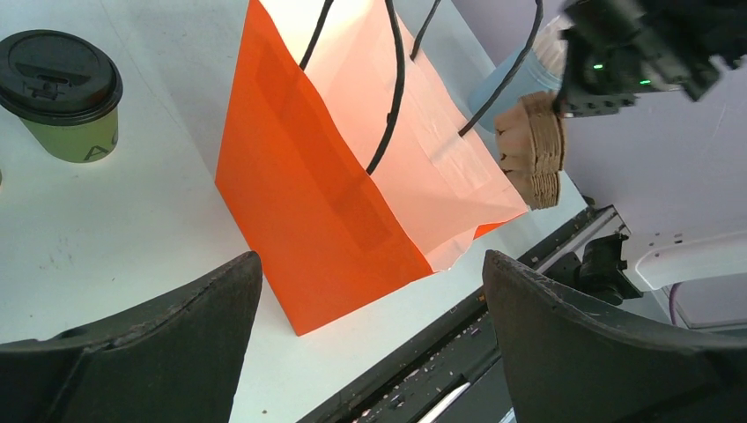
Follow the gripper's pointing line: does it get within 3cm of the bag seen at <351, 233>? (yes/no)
No.

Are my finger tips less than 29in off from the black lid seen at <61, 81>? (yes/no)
Yes.

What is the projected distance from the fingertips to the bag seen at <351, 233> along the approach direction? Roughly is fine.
7cm.

